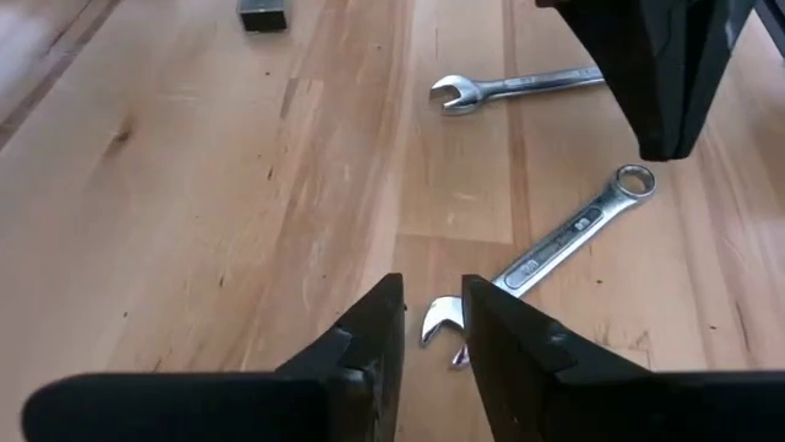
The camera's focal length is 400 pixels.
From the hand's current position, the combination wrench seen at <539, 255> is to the right.
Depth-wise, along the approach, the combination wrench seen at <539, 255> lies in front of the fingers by 3.6 centimeters.
